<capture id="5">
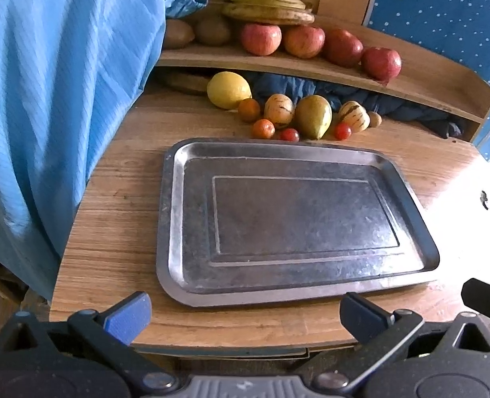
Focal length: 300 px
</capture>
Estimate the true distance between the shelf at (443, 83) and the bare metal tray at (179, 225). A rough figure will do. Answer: about 618 mm
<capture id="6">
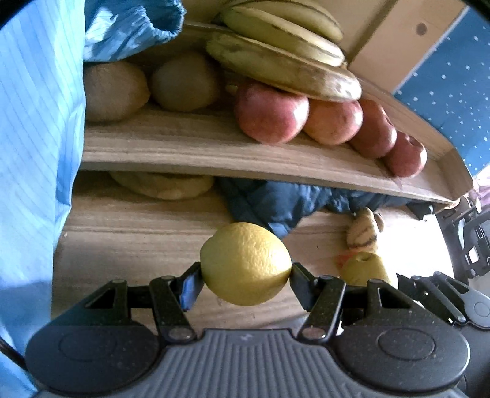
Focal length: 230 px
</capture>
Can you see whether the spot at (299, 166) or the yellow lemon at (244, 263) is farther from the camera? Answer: the spot at (299, 166)
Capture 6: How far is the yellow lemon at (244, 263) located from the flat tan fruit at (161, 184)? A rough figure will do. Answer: about 116 mm
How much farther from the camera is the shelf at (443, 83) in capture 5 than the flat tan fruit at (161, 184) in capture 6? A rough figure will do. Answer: 319 mm
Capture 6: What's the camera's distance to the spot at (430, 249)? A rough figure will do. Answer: about 342 mm
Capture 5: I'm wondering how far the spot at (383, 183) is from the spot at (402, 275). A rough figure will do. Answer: about 145 mm
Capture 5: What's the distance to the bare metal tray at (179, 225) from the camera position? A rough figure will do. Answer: about 276 mm
